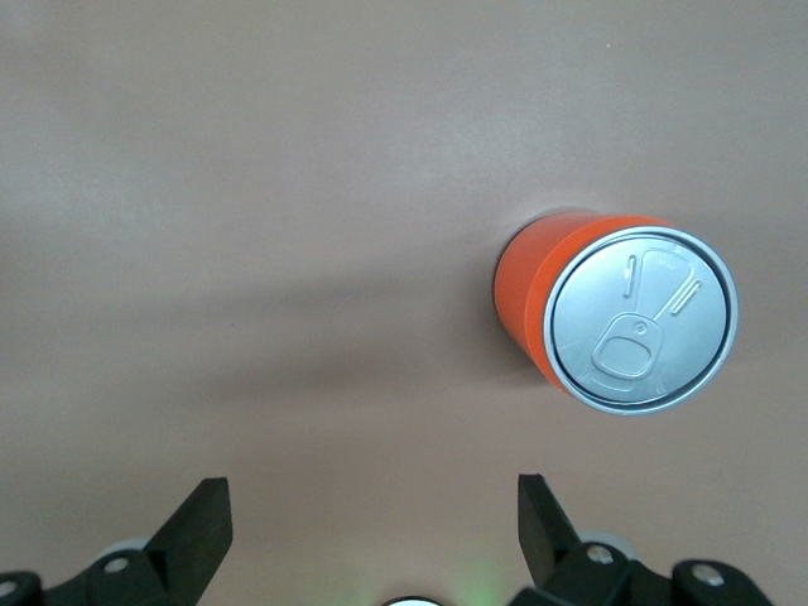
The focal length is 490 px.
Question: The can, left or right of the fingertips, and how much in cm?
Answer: right by 19.4 centimetres

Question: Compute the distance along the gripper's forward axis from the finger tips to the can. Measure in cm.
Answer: 25.5 centimetres

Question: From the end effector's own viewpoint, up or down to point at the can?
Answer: up

